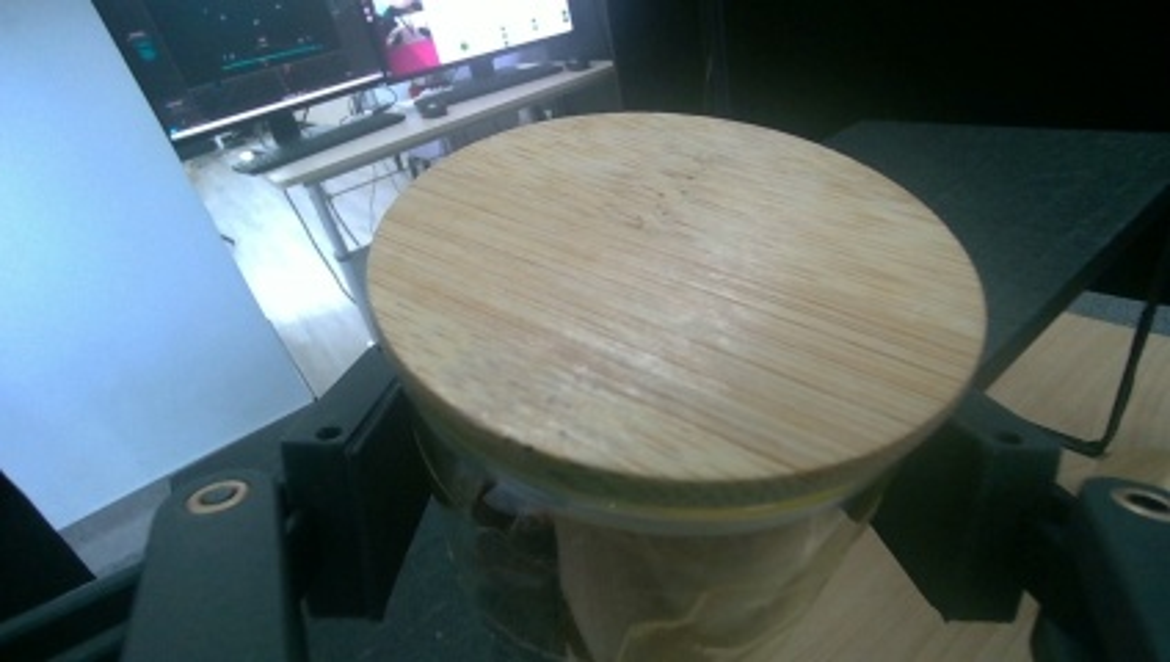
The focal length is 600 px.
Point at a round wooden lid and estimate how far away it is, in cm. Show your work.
Position in the image: (680, 310)
Endpoints: (376, 315), (983, 315)
Size in the image = 983 − 376 = 607 px
True size ≈ 6.5 cm
Depth = focal length × true size ÷ size in the image = 600 × 6.5 ÷ 607 = 6.4 cm
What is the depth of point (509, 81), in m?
1.730
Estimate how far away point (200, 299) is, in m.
1.502
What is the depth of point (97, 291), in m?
1.349
